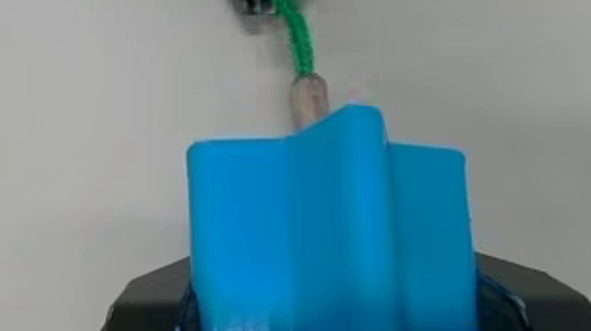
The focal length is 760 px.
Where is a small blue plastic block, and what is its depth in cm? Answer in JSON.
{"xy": [335, 281], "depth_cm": 7.4}
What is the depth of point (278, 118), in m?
0.11
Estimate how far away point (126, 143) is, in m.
0.11
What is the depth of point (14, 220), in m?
0.10
